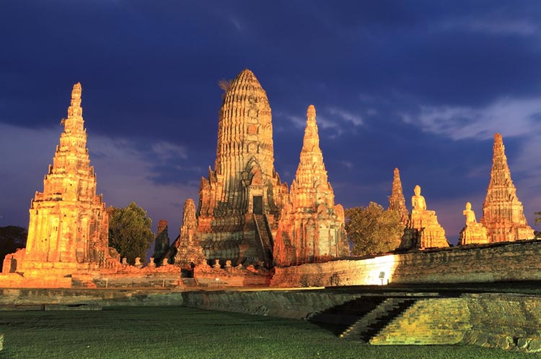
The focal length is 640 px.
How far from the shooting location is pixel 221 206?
6203cm

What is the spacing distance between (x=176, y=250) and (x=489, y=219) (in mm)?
32311

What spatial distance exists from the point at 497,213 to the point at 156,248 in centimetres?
3438

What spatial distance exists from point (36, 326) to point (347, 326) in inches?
333

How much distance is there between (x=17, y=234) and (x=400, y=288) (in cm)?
5837

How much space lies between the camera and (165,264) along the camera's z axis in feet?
142

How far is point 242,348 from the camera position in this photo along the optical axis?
13.0m

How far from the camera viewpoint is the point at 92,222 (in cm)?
4441

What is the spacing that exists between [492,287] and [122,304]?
691 inches

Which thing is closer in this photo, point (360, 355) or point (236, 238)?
point (360, 355)

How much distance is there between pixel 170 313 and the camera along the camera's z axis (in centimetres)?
2373

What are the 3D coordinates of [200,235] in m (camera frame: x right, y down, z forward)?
(-6.47, 5.16, 59.56)

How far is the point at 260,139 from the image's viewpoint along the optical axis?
63656mm

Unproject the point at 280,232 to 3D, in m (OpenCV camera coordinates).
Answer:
(0.73, 3.66, 44.56)

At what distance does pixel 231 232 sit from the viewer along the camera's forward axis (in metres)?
58.9

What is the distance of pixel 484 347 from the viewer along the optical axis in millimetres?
12047

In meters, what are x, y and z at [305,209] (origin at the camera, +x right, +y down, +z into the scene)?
(2.36, 2.00, 43.25)

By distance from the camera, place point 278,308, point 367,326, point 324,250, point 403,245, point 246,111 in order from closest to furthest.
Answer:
point 367,326
point 278,308
point 324,250
point 403,245
point 246,111

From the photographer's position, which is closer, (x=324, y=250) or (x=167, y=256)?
(x=324, y=250)

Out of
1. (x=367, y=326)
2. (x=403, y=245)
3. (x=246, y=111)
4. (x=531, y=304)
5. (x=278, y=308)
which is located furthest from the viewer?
(x=246, y=111)

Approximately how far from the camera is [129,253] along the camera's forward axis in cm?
6194

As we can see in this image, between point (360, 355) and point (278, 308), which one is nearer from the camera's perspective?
point (360, 355)

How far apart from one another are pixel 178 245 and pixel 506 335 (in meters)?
41.8
